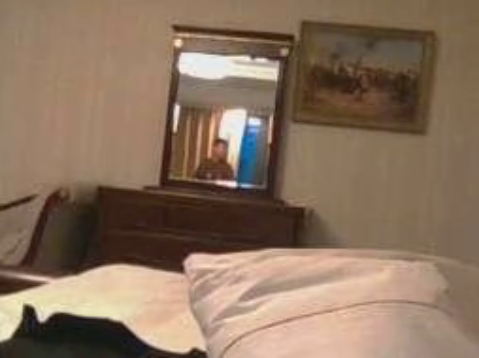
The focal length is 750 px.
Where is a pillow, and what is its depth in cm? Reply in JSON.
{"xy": [330, 345], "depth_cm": 96.7}
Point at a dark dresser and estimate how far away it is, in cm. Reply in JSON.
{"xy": [155, 228], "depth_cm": 396.0}
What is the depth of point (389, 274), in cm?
109.3
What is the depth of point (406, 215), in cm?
429.7
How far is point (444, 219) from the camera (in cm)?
427.8
